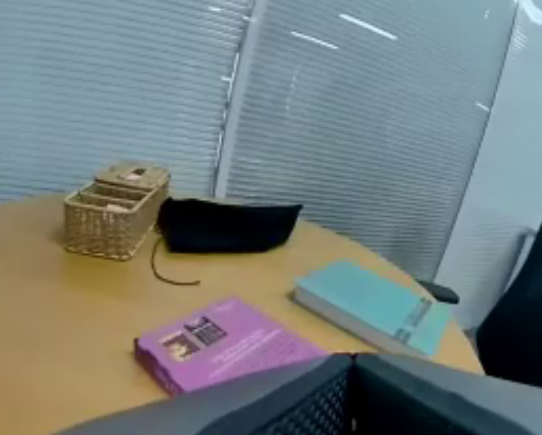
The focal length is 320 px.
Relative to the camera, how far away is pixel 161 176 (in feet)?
2.415

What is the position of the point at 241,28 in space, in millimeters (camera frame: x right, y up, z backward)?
(-98, 512, -803)

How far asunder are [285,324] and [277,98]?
683 mm

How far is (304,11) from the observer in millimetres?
833

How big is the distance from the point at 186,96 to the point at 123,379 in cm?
71.6

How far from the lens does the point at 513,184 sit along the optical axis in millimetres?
1370

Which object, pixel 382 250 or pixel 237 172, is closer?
pixel 237 172

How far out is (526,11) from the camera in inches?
39.04

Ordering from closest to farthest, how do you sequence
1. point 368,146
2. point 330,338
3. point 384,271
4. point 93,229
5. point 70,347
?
point 70,347 < point 330,338 < point 93,229 < point 384,271 < point 368,146

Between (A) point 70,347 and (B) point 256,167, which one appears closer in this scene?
(A) point 70,347

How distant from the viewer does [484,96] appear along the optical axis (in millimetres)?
1108

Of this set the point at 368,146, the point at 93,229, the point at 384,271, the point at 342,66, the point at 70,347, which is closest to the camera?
the point at 70,347

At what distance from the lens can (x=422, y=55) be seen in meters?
0.974

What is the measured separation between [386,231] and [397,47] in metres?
0.712

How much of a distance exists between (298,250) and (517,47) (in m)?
1.385

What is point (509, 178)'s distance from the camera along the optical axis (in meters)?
1.344

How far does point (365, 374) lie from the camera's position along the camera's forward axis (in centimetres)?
9.0

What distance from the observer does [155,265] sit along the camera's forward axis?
56.2 cm

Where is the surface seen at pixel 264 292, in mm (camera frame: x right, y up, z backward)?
(-13, -128, -546)

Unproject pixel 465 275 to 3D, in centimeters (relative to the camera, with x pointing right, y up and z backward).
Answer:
(104.6, -33.5, -151.7)

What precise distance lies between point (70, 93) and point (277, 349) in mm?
798

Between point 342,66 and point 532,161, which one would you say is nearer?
point 342,66

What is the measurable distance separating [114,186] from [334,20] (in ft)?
2.517
